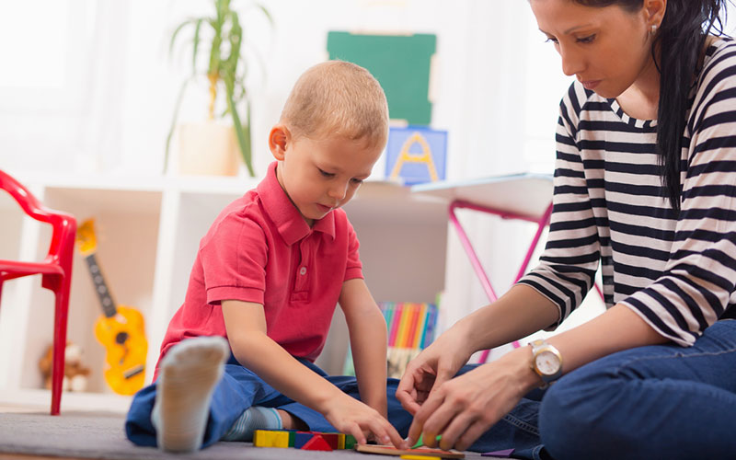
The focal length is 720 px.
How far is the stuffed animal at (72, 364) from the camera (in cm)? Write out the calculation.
Opposite edges: (38, 370), (91, 370)
Real size ≈ 16.2 cm
Apparent size = 91 − 38 = 53 px
Depth = focal length × real size ÷ apparent size = 720 × 16.2 ÷ 53 = 220.1 cm
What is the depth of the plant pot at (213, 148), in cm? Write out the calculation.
Opposite edges: (177, 150), (239, 150)
Real size ≈ 18.3 cm
Apparent size = 239 − 177 = 62 px
Depth = focal length × real size ÷ apparent size = 720 × 18.3 ÷ 62 = 212.5 cm
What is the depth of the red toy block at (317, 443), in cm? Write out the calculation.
Opposite edges: (301, 448), (333, 449)
Real size ≈ 4.1 cm
Apparent size = √((333 − 301)² + (449 − 448)²) = 32 px
Depth = focal length × real size ÷ apparent size = 720 × 4.1 ÷ 32 = 92.2 cm
